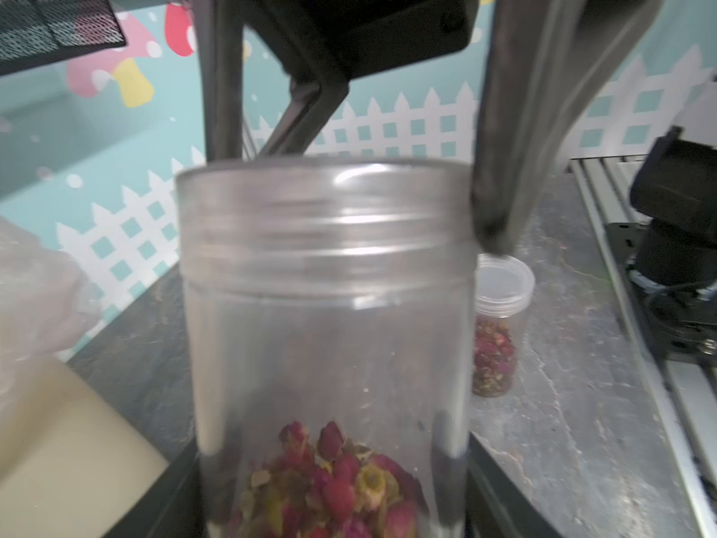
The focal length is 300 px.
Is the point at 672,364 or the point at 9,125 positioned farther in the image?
the point at 9,125

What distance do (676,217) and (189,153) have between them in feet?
2.603

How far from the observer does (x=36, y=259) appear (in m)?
0.117

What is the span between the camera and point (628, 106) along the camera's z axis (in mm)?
521

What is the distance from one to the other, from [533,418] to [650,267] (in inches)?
8.06

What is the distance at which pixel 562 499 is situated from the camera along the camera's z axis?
0.773ft

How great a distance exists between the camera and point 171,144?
612mm

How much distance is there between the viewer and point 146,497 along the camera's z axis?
0.197 ft

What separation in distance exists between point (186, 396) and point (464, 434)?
37.5 cm

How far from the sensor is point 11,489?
129 millimetres

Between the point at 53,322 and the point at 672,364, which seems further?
the point at 672,364

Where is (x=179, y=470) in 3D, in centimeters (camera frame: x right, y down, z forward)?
(-4.1, 4.3, 6.7)

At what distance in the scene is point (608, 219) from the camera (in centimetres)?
45.0

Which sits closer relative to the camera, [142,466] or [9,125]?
[142,466]

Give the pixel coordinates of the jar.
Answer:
(328, 325)

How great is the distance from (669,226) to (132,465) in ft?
1.603

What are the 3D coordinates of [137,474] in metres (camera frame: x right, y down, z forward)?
(-0.151, 0.131, 0.196)

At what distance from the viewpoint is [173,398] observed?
34.7cm
